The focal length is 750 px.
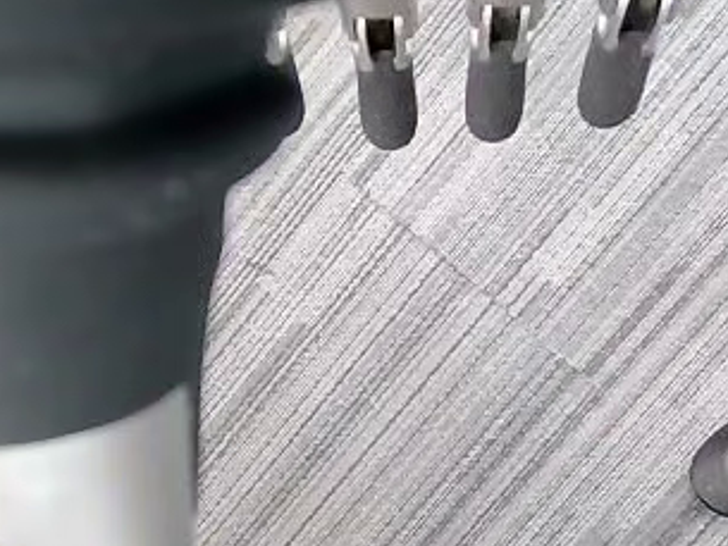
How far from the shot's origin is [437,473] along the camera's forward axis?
0.603 m

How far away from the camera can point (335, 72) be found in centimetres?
65.8

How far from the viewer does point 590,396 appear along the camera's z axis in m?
0.587

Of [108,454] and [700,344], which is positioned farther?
[700,344]

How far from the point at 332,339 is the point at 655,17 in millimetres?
498

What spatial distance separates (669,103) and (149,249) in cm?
60.4

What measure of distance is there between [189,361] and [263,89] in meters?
0.029

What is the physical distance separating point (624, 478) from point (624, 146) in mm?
258

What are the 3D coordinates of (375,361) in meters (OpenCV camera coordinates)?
(0.010, 0.074, 0.623)

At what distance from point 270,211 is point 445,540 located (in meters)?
0.313

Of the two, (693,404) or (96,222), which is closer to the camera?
(96,222)

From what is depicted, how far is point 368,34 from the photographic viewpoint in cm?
15.5

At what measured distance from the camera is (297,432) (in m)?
0.631

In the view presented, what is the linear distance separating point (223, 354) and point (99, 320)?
59.6cm

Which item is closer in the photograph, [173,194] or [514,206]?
[173,194]

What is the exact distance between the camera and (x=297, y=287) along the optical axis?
643 millimetres

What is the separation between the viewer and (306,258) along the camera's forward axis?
25.37 inches

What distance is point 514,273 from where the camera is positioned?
0.608m

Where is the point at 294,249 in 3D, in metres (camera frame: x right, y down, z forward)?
(-0.059, -0.020, 0.647)

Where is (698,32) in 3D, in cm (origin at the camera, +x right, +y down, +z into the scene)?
(25.4, -18.2, 60.0)

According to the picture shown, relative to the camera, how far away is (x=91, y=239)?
0.205 ft
